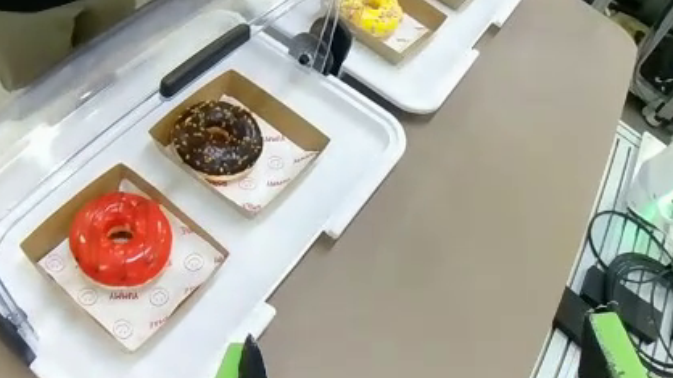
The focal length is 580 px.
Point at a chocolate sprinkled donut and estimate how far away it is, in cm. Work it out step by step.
Pixel: (216, 137)
Endpoints: (183, 113), (254, 164)
Span in the image = sqrt((254 - 183)^2 + (164 - 113)^2) = 87 px
True span: about 9.0 cm
Depth = focal length * true span / span in the image = 580 * 9.0 / 87 = 60.0 cm
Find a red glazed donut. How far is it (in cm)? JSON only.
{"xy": [119, 240], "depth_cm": 49.0}
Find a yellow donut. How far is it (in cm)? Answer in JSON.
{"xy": [369, 7], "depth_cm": 78.5}
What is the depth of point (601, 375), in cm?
11.6
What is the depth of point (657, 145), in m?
1.093
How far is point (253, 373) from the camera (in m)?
0.126
